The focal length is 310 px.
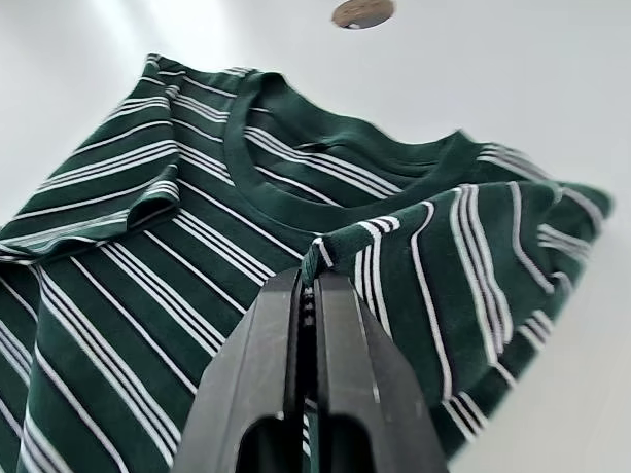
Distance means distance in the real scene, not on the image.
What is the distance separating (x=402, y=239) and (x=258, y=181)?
10.0 cm

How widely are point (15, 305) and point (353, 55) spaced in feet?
0.925

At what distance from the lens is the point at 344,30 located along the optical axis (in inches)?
10.98

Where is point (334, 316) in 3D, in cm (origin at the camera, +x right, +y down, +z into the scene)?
(0.4, 1.8, 6.9)

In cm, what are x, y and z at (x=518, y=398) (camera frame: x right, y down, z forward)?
(7.4, 5.9, 11.2)

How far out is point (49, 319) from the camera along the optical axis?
0.155m

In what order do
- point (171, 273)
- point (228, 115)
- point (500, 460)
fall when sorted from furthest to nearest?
point (228, 115) → point (171, 273) → point (500, 460)

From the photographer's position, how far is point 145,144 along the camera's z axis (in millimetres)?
219

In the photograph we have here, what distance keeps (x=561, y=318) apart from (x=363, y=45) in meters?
0.238

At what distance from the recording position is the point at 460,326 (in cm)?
11.2

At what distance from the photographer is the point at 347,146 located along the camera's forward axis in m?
0.188

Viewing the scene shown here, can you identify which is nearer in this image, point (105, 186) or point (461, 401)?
point (461, 401)

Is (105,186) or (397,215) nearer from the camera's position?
(397,215)

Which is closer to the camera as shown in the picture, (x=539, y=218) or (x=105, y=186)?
(x=539, y=218)

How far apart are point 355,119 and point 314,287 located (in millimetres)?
147

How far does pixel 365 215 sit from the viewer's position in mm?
161

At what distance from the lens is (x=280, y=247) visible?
0.163 m

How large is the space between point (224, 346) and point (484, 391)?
3.84 inches

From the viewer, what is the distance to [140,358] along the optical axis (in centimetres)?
14.1

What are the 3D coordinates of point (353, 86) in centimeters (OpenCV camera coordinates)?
(2.8, -11.0, 23.7)

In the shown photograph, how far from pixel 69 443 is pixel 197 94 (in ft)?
0.760

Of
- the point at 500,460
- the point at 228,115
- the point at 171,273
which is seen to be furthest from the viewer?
the point at 228,115

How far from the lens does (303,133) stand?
0.202 meters
